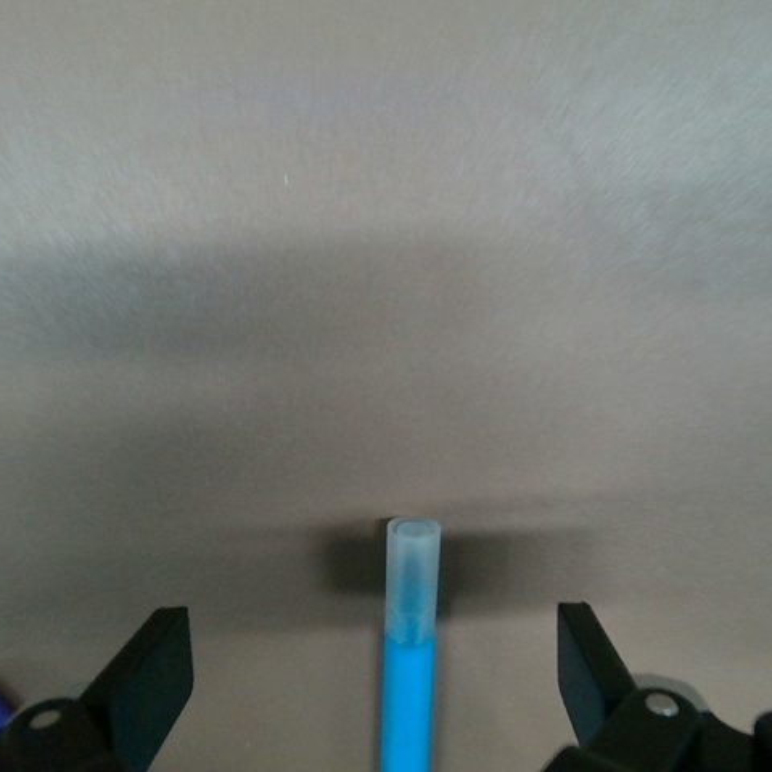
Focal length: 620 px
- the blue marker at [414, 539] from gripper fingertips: 26 millimetres
